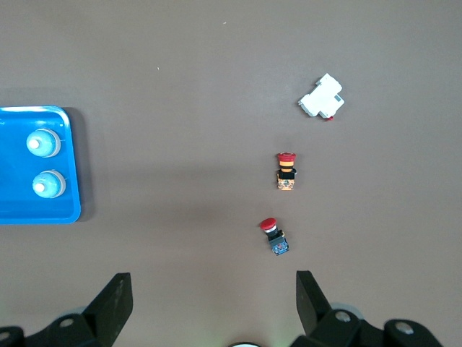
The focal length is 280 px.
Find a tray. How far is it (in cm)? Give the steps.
Location: (22, 206)
Edges: (40, 106), (40, 223)
Size in pixels = 223 - 106 = 117 px
Real size ≈ 26.6 cm
Depth = focal length · real size / size in pixels = 280 · 26.6 / 117 = 63.7 cm
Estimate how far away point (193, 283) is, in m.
0.677
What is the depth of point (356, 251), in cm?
64.0
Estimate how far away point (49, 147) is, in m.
0.604
